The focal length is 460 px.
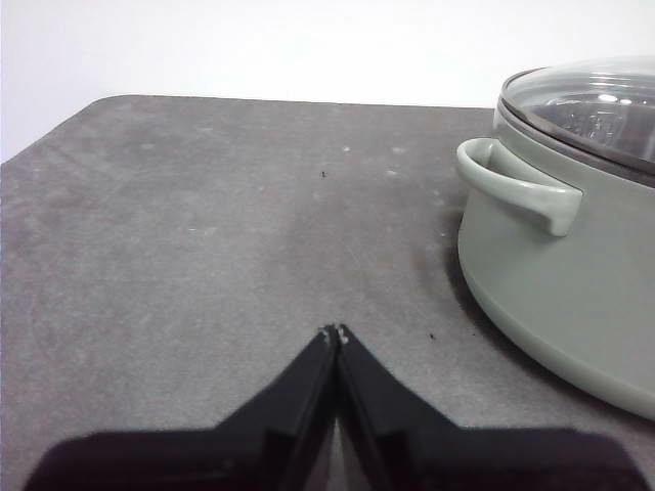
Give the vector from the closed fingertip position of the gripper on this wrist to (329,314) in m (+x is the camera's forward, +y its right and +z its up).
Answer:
(0.189, -0.004, -0.021)

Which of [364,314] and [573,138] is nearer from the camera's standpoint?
[573,138]

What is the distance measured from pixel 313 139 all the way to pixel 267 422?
0.562 m

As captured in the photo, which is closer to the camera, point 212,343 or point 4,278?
point 212,343

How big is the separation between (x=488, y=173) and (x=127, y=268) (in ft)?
0.892

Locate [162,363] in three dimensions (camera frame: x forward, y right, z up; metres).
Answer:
(0.277, -0.103, -0.070)

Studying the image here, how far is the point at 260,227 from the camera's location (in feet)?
1.367

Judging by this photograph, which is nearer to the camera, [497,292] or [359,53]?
[497,292]

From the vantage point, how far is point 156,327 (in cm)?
30.3

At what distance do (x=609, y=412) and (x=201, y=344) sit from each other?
0.241 m

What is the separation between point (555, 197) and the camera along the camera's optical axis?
8.49 inches

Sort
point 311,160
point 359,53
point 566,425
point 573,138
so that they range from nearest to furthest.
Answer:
point 573,138 < point 566,425 < point 311,160 < point 359,53

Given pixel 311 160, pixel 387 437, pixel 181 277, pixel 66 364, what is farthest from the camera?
pixel 311 160

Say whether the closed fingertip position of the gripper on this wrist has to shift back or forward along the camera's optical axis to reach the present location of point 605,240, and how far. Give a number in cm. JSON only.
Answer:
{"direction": "forward", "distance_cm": 8.0}

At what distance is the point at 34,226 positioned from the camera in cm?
40.1

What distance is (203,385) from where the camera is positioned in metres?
0.265

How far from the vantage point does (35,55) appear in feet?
2.318

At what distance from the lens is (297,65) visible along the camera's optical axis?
73.7 centimetres

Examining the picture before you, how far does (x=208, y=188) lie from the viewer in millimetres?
479

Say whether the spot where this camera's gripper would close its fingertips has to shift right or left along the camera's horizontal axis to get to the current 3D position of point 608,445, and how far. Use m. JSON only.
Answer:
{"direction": "right", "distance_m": 0.032}

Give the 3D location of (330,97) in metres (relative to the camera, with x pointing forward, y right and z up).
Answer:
(0.766, -0.008, 0.245)

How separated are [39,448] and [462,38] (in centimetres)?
73.1

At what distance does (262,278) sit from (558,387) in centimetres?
21.0

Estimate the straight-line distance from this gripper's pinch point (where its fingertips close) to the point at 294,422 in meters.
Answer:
0.053

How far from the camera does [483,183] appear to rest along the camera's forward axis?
0.750 ft

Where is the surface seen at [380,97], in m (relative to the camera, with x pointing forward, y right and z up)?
(0.769, 0.075, 0.246)

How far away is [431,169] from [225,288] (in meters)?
0.308
